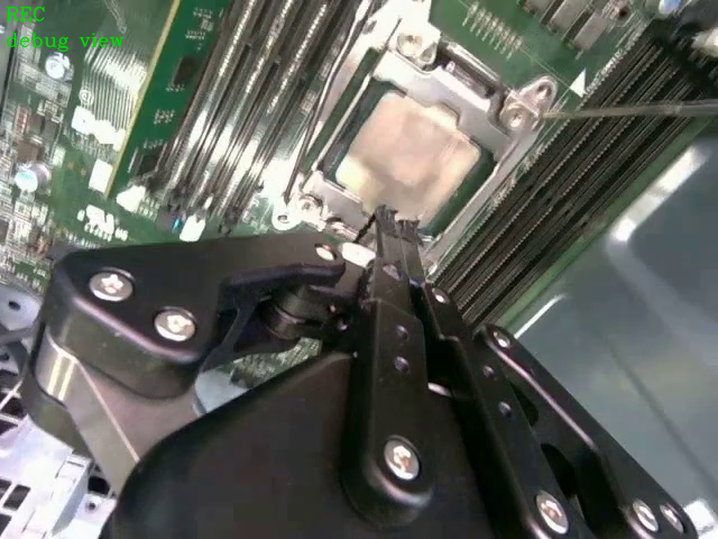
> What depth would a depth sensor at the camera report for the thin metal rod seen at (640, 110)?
16.2 cm.
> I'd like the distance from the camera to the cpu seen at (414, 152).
16.2 cm.
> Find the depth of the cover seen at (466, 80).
15.2 cm.
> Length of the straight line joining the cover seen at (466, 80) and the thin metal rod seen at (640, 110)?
6.8 cm.
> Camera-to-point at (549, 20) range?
14.5 cm.
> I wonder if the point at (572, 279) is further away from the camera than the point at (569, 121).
Yep.
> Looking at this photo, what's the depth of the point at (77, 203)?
17.9 cm.
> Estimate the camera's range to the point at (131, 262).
7.6 cm.
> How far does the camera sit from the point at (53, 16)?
14.4 cm.
